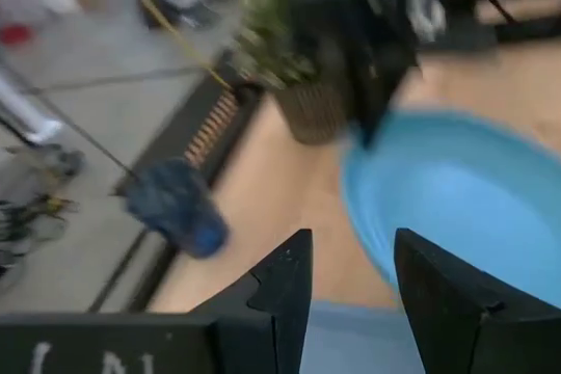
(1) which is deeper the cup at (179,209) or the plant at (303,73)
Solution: the plant
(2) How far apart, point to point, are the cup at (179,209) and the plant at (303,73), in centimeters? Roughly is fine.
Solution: approx. 23 cm
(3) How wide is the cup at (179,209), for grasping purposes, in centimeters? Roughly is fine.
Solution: approx. 8 cm
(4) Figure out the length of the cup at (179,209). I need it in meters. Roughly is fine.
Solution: approx. 0.14 m
